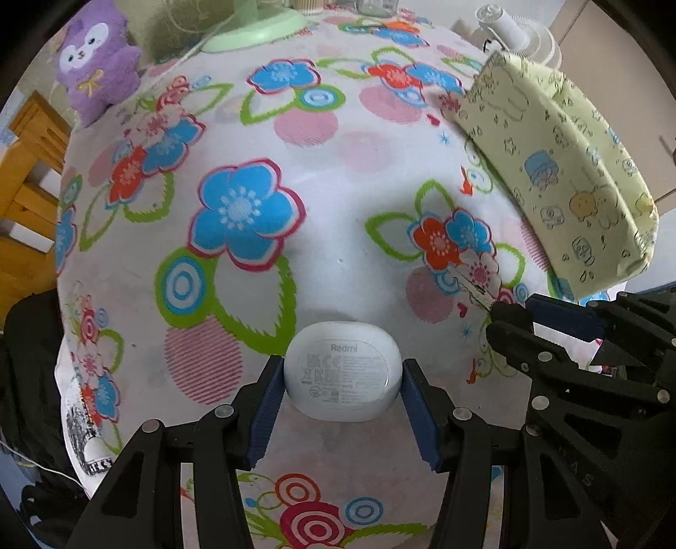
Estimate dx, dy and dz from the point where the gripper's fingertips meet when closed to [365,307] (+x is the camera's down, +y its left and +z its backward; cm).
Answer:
(-2.7, -1.5, -3.1)

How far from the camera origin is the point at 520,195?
174 mm

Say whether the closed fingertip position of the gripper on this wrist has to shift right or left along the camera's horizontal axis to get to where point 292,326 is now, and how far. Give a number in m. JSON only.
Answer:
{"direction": "left", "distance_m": 0.029}

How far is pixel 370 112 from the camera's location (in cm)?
19.3

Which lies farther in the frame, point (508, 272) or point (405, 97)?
point (405, 97)

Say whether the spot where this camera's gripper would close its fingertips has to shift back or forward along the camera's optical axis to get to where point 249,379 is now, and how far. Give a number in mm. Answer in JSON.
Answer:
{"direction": "forward", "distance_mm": 18}

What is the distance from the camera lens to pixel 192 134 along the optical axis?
0.180 meters

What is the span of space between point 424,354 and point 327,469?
9.9 cm

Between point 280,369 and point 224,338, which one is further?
point 224,338

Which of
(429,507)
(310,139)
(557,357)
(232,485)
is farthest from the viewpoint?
(310,139)

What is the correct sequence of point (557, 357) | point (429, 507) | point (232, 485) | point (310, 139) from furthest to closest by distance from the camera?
point (310, 139), point (429, 507), point (557, 357), point (232, 485)

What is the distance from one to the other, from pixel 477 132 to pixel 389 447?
0.267 meters

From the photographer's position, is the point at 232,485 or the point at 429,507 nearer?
the point at 232,485

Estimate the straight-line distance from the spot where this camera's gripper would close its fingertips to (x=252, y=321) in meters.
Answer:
0.063

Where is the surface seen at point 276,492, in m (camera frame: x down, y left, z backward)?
(0.134, 0.044, -0.135)

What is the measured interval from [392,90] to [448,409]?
0.919ft

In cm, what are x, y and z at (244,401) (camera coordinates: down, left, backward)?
(3.8, 3.4, -8.2)

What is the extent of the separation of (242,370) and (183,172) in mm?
168

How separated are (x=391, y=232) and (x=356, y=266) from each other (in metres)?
0.036

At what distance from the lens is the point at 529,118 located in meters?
0.121

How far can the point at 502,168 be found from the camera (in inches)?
6.95

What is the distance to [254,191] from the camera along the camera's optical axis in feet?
0.561

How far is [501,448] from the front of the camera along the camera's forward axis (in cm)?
6.0

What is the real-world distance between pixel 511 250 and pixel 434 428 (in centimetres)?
17.1

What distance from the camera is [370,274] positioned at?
16.5cm

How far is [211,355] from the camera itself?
0.150m

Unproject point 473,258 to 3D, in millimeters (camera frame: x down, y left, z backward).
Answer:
(-27, -97, -172)
